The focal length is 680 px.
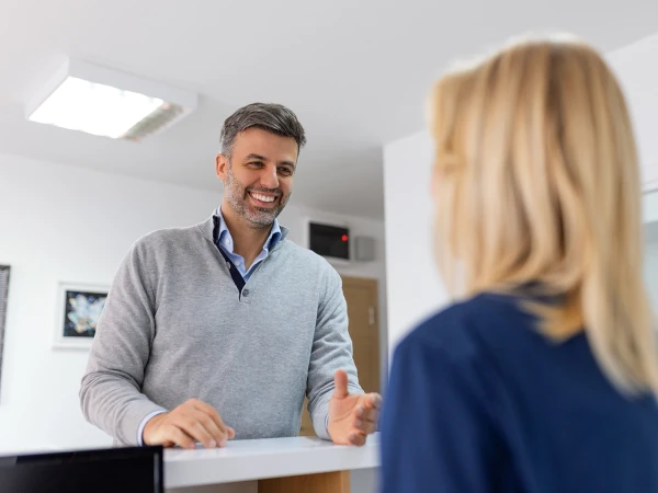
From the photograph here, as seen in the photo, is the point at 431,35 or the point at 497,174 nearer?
the point at 497,174

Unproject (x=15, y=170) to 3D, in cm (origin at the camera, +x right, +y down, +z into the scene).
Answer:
(-189, -46, 416)

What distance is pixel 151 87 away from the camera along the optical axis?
3157mm

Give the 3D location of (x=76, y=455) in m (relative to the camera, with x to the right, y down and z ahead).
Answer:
(-0.29, 0.24, 0.80)

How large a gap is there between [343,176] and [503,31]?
2.02 m

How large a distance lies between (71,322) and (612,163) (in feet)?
13.5

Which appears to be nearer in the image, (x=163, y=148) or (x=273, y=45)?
(x=273, y=45)

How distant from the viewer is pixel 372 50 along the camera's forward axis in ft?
9.47

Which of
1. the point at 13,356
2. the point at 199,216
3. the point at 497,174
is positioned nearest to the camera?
the point at 497,174

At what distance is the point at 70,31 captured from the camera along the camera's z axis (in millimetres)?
2722

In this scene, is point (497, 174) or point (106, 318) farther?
point (106, 318)

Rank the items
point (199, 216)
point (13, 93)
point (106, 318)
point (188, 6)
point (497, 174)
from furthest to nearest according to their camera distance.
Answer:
point (199, 216)
point (13, 93)
point (188, 6)
point (106, 318)
point (497, 174)

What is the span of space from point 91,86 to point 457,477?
2.96 m

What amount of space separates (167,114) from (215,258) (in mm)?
2118

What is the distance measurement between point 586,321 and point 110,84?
2872mm

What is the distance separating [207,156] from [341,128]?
2.97 ft

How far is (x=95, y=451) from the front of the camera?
806 millimetres

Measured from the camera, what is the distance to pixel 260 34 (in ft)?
9.05

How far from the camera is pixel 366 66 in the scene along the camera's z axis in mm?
3028

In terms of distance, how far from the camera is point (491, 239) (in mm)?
566

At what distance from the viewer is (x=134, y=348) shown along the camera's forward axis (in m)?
1.33

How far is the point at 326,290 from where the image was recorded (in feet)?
5.23

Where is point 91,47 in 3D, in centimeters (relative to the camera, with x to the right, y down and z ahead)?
(-98, -83, 285)
